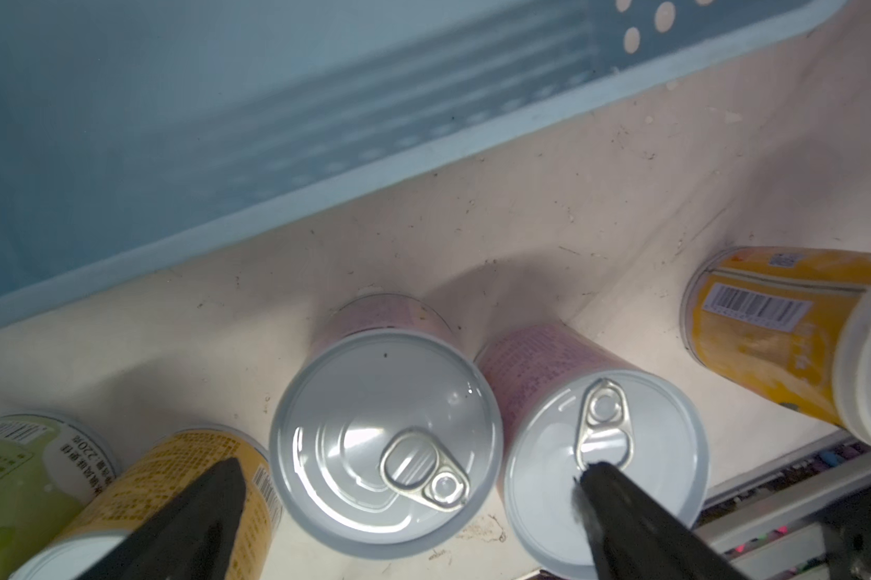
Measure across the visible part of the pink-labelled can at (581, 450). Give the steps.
Real size: about 7.4 cm
Edge pixels: (503, 465), (703, 429)
Size in pixels = sqrt((703 - 503)^2 + (465 - 429)^2) = 203 px
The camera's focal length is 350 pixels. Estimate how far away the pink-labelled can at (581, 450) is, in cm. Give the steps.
Depth = focal length * real size / size in pixels = 350 * 7.4 / 203 = 12.8 cm
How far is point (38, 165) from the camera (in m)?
0.14
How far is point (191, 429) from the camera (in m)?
0.17
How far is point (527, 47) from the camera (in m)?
0.16
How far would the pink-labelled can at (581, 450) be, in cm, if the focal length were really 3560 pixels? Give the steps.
Depth = focal length * real size / size in pixels = 3560 * 7.4 / 203 = 129.8 cm
